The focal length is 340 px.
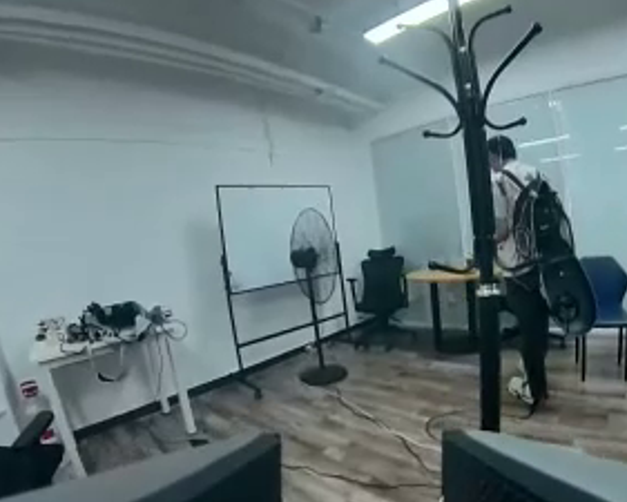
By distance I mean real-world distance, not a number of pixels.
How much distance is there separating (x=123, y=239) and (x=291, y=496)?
2.050 metres

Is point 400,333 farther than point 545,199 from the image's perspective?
Yes

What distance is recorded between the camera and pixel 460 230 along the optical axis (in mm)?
3273

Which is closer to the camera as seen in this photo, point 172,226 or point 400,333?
point 172,226

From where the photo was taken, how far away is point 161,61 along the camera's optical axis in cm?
227.8

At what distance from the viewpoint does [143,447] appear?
1.864 meters

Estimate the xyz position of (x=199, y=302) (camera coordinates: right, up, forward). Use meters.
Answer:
(-0.947, -0.417, 2.730)

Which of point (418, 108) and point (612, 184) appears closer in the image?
point (612, 184)

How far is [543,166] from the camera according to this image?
2.622 metres

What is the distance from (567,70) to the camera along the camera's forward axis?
2326 millimetres

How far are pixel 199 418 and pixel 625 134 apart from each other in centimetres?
407.8

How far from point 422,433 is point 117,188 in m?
2.628

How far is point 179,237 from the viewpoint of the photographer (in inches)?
104.93

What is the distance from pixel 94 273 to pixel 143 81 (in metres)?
1.572

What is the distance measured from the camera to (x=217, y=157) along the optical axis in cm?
295.4

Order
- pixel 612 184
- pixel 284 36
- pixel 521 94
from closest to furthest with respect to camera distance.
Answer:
pixel 612 184 → pixel 521 94 → pixel 284 36

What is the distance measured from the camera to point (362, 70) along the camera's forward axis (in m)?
3.887

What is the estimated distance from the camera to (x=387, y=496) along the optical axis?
1.205 m

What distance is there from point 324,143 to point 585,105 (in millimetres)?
2720

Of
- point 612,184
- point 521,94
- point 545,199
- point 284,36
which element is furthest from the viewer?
point 284,36

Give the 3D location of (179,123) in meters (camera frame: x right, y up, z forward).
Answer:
(-1.146, 1.079, 2.729)

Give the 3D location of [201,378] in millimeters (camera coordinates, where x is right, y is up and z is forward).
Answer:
(-950, -1052, 2672)

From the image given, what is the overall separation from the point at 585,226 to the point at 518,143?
0.994 m
